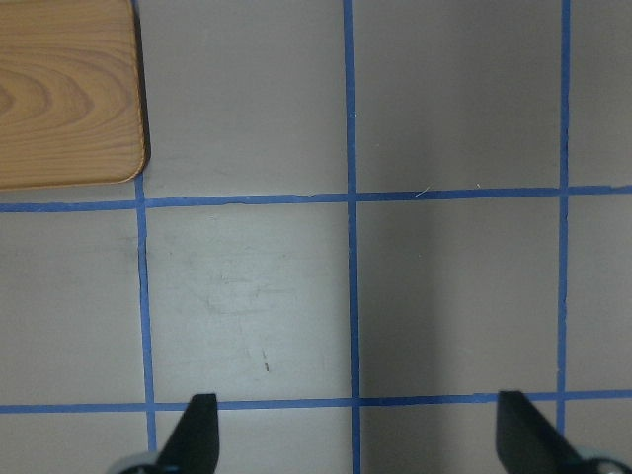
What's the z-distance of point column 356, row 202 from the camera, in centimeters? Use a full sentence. The picture puts point column 356, row 202 at a depth of 51.8 cm.
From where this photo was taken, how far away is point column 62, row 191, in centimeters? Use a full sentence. The camera's distance to point column 62, row 191 comes out to 51.8 cm.
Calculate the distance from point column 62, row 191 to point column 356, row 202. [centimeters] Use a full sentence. The actual distance between point column 62, row 191 and point column 356, row 202 is close to 33.4 cm.
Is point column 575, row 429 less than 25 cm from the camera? No
